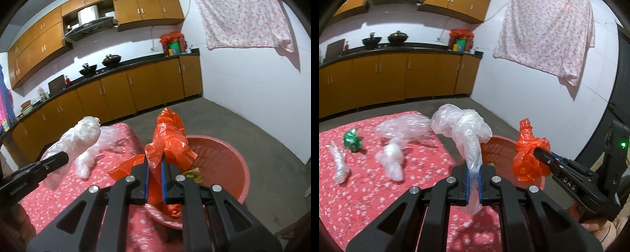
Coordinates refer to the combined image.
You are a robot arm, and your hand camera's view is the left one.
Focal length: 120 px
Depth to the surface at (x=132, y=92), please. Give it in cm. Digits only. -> 155.0
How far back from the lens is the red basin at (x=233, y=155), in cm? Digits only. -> 26.0
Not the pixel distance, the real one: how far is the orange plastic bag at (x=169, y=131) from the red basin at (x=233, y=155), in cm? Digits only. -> 23.3
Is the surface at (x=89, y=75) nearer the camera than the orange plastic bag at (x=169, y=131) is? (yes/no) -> no
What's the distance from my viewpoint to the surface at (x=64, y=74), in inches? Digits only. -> 58.5
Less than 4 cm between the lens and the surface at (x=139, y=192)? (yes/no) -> no
